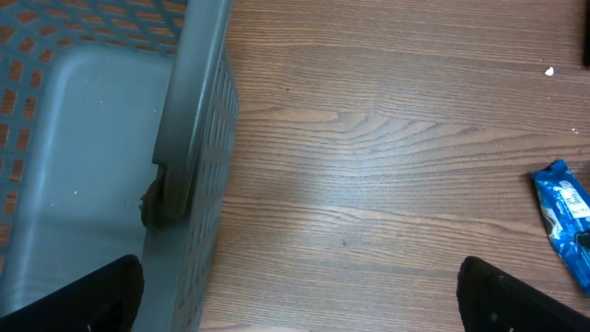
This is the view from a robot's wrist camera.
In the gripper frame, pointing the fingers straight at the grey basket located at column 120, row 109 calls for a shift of 0.230 m to the left and 0.031 m down.
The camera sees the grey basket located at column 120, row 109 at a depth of 0.387 m.
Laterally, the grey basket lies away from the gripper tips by 0.230 m to the left.
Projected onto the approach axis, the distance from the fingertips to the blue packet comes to 0.251 m.
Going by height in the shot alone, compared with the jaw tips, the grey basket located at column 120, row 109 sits higher.
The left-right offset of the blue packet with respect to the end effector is 0.341 m to the right.
